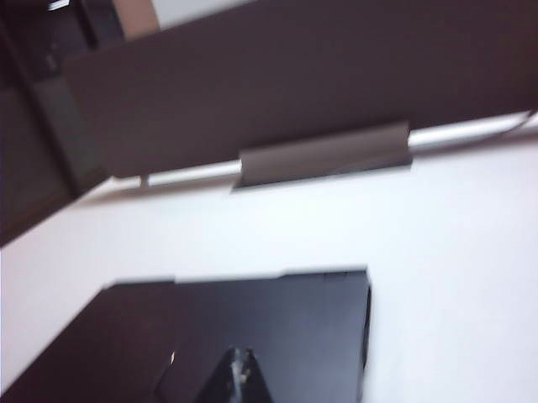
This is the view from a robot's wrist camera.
Measure the sideways offset of the lid near column 277, row 322 from the jaws.
Answer:
0.9 centimetres right or so.
How far does the arm still need to advance before the fingertips are even with the lid near column 277, row 322?
Answer:
That'd be 20.2 centimetres.
